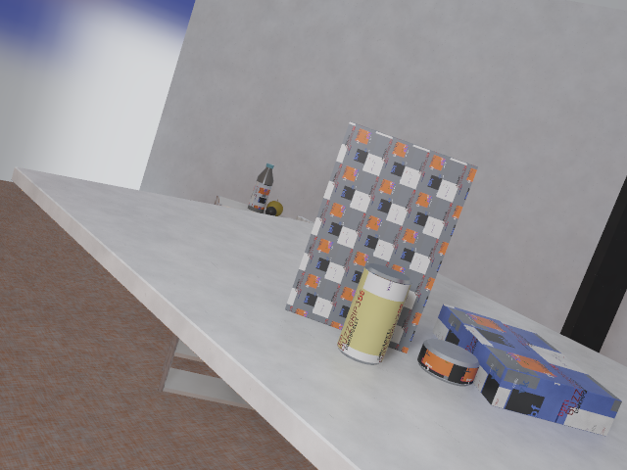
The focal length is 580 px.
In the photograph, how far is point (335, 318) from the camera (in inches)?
34.16

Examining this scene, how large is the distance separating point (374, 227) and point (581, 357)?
674mm

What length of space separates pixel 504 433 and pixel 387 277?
234mm

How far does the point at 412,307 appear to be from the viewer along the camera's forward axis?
2.793 ft

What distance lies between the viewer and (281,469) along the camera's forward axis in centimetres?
203.1

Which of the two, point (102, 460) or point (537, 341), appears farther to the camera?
point (102, 460)

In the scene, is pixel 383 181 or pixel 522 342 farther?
pixel 522 342

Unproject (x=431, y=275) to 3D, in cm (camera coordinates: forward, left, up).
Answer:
(84.2, -17.2, -5.9)

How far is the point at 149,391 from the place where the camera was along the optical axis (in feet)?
7.424

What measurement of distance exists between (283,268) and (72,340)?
167.7 cm

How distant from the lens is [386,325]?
0.753 metres

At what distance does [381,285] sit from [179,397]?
175.4 cm

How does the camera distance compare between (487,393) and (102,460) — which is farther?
(102,460)

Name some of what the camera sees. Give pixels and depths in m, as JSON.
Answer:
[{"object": "box", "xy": [380, 224], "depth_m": 0.841}, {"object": "can", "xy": [448, 362], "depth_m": 0.789}]

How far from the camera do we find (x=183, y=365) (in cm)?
255.8

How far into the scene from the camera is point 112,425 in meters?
1.976

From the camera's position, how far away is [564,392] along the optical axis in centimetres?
77.2

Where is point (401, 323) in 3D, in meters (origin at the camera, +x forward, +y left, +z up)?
(0.857, -0.130, -0.131)
